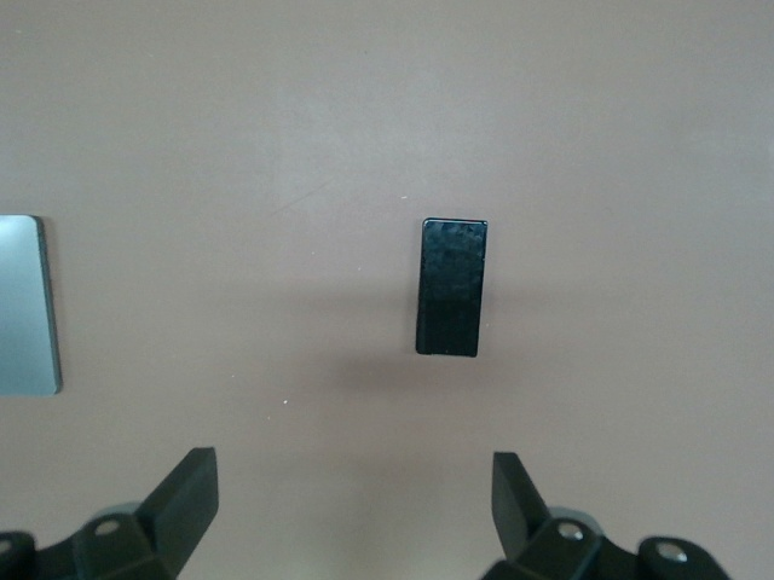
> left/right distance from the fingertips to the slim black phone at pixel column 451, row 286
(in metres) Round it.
right 0.08
